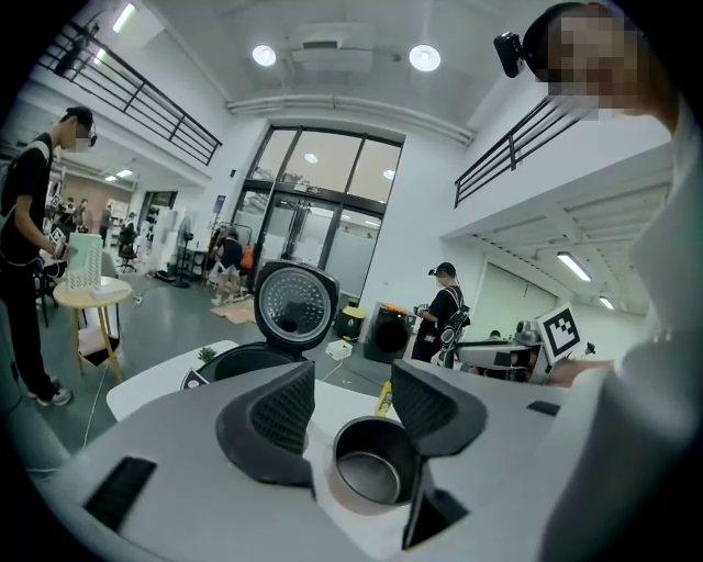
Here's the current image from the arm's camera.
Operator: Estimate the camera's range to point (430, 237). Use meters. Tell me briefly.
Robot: Maybe 3.01 metres.
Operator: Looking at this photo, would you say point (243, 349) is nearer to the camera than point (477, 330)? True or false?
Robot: true
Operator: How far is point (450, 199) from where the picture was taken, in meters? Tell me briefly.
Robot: Estimated at 2.93 metres.
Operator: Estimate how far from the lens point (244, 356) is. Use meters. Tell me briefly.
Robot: I'd say 0.41 metres.
